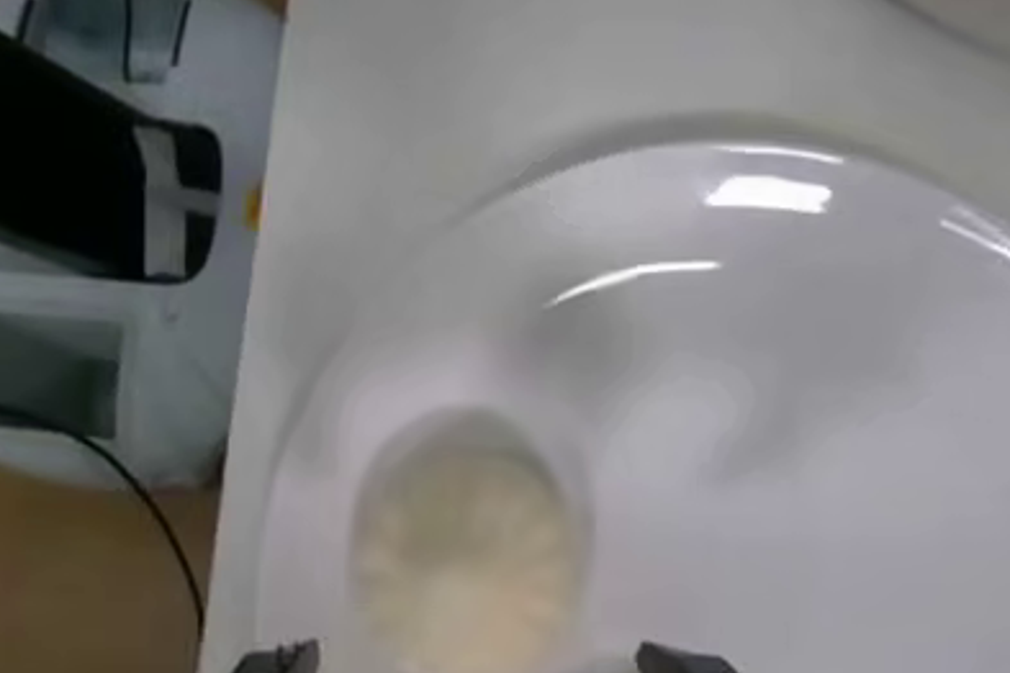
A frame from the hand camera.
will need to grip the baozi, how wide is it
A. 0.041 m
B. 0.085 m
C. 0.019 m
B
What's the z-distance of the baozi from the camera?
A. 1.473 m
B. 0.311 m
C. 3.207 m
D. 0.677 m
B
